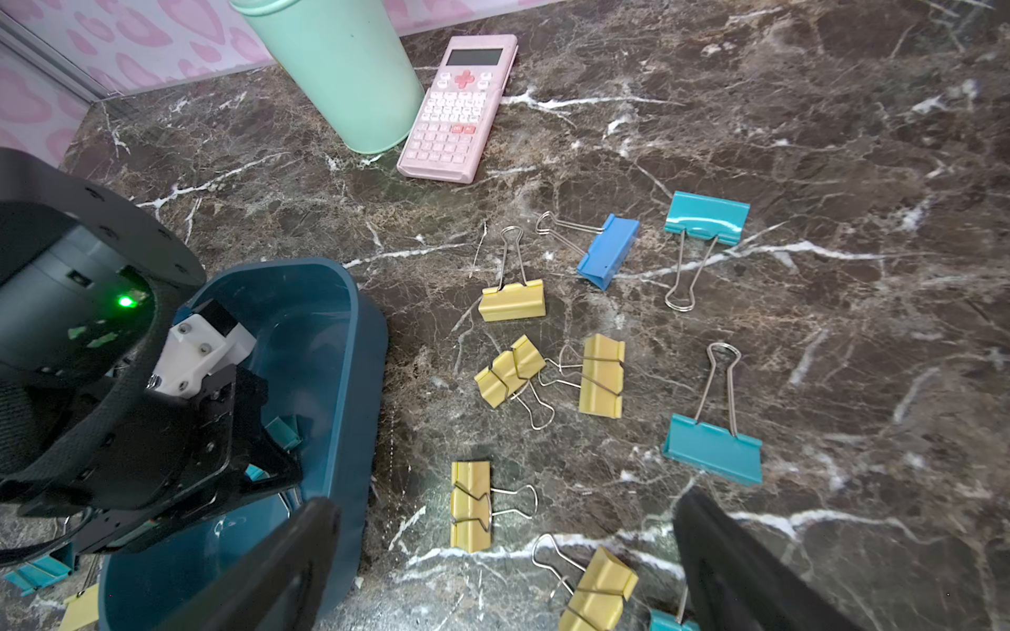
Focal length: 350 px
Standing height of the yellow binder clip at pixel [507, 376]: 0.023 m
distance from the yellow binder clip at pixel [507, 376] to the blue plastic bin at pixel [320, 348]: 0.181 m
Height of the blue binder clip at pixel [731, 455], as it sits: 0.018 m
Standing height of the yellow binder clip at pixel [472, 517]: 0.027 m
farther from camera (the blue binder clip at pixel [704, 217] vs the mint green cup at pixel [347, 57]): the mint green cup
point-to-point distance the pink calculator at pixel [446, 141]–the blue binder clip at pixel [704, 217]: 0.235 m
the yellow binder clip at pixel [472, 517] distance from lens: 0.231 m
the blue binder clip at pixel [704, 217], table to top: 0.019 m
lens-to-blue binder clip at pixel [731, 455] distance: 0.212 m
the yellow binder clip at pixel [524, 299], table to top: 0.019 m
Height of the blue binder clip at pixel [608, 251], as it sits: 0.019 m
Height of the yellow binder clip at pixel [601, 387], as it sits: 0.022 m
